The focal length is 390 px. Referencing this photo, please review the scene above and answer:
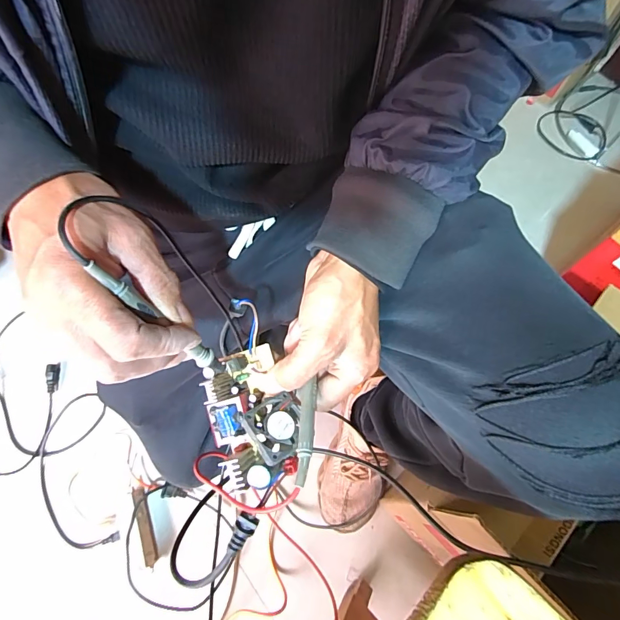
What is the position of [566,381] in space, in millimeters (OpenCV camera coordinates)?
(150, 42, 229)

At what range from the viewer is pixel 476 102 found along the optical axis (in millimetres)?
270

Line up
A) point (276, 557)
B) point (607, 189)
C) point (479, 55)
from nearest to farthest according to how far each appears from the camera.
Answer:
point (479, 55)
point (276, 557)
point (607, 189)

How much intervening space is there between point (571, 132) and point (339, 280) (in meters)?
1.167

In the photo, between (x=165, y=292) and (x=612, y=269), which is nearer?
(x=165, y=292)

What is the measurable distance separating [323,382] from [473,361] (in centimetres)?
11.0

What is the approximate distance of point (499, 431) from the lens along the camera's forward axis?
0.244 metres

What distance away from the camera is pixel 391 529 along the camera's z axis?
0.673 meters

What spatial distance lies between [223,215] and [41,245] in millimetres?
149

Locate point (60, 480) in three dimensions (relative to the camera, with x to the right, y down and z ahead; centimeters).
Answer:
(-43.1, 29.4, 67.6)

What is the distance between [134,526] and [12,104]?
0.619 meters

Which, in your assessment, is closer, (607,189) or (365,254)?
(365,254)

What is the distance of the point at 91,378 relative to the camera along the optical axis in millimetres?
779

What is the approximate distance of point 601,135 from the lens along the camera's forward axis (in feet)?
3.498

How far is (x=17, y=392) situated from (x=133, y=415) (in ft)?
1.445

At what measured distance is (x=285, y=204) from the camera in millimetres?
325

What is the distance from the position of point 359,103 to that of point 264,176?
0.302ft

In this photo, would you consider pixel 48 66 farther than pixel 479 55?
No

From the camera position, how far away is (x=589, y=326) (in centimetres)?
24.9

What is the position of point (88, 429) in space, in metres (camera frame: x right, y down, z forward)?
(-0.406, 0.218, 0.717)

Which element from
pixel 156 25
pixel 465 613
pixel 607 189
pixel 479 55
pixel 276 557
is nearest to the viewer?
pixel 465 613

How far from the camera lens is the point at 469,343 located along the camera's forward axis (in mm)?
265

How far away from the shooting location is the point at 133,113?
0.259 meters
